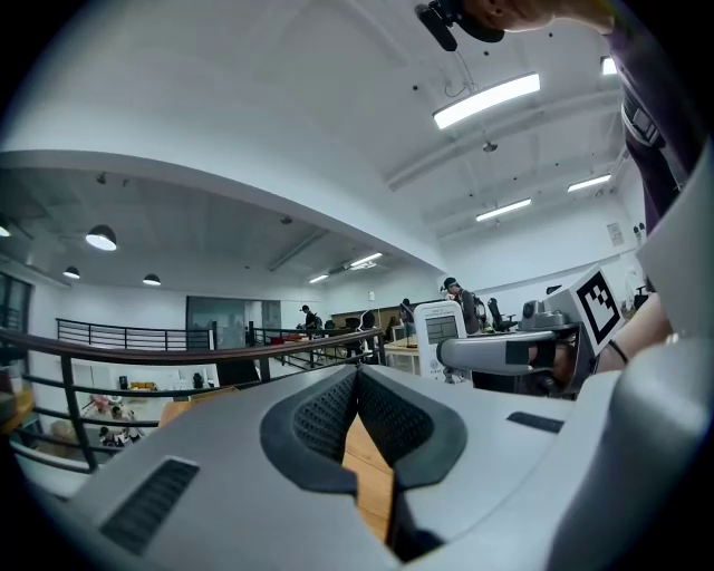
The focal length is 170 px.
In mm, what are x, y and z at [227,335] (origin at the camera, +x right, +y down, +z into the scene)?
(-5583, 2165, 5945)

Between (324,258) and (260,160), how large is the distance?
17.326 ft

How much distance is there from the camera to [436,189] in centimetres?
345.7

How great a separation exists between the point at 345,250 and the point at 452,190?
392.1cm

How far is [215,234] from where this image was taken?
13.340 feet

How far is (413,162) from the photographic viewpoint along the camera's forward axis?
9.257ft

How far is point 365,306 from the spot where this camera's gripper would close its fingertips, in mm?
6905

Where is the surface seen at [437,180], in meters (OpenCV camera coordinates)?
(1.745, -2.304, 3.180)

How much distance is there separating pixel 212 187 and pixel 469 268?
6177 mm

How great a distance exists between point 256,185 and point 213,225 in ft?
13.13

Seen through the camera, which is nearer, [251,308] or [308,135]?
[308,135]

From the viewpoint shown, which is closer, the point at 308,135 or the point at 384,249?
the point at 308,135

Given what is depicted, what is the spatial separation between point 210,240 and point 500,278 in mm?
9154

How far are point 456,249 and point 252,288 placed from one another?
26.183ft

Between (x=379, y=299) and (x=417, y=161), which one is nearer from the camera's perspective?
(x=417, y=161)

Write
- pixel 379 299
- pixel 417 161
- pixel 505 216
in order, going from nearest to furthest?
pixel 417 161, pixel 505 216, pixel 379 299

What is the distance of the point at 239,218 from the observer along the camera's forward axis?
12.019 feet

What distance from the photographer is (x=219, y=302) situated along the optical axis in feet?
19.41

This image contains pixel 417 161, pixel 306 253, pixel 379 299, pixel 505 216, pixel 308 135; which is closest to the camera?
pixel 308 135

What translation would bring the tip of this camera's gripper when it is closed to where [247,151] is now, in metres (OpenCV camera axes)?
(-1.065, -1.319, 1.067)

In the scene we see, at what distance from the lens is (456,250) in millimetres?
5119

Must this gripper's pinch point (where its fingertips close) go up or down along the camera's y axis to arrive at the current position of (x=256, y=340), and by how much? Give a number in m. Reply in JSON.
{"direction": "down", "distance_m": 2.361}

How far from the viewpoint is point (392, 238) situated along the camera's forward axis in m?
2.78

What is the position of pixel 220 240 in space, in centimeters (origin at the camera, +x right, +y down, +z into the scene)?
(-438.8, -139.8, 439.1)

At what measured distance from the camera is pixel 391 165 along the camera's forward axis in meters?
2.88

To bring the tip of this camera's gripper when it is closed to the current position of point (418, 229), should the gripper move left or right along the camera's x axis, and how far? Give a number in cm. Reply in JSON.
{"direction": "right", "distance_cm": 152.7}

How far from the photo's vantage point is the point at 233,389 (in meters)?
0.62
